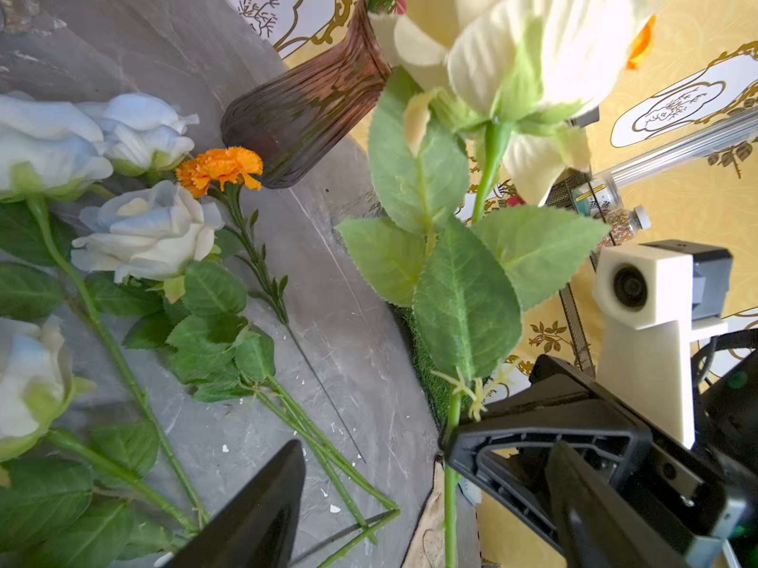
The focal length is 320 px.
To get the orange marigold located at (226, 165) straight ahead of the gripper, up or down in its camera view?
=> up
Does the green stem located at (61, 438) lie closer than 10 inches to the tips of the claw?
=> yes
Looking down the gripper's axis, how far ahead of the tips is the orange marigold located at (226, 165)? (in inches) Roughly is fine.
=> 10
